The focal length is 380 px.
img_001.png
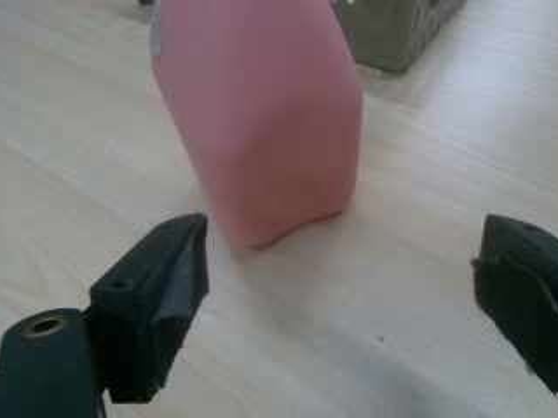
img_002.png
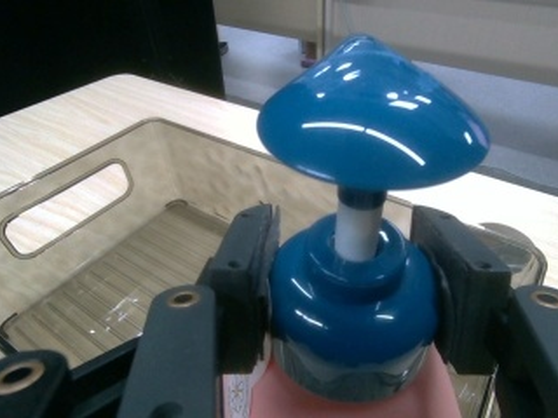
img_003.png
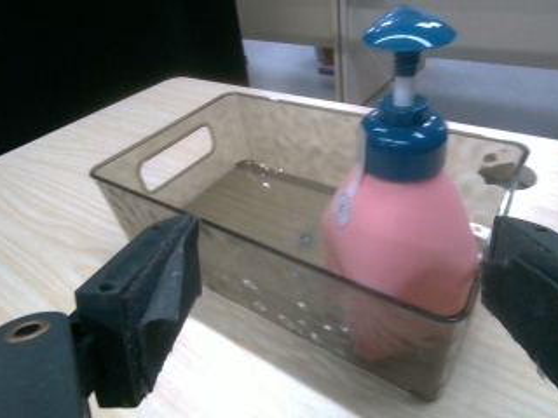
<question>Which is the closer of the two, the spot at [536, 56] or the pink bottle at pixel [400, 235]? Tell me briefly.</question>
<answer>the pink bottle at pixel [400, 235]</answer>
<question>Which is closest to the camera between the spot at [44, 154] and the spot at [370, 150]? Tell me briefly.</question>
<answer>The spot at [370, 150] is nearer.</answer>
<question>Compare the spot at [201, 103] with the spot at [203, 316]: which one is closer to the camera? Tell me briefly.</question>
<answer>Going with the spot at [203, 316].</answer>
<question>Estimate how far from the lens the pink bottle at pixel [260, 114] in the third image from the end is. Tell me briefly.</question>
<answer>Close to 12.1 cm.</answer>
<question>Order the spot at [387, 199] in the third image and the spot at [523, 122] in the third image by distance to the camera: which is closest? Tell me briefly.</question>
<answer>The closer one is the spot at [387, 199] in the third image.</answer>
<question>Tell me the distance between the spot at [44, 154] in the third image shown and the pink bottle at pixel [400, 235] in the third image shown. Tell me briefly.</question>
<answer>About 47.8 cm, straight-line.</answer>
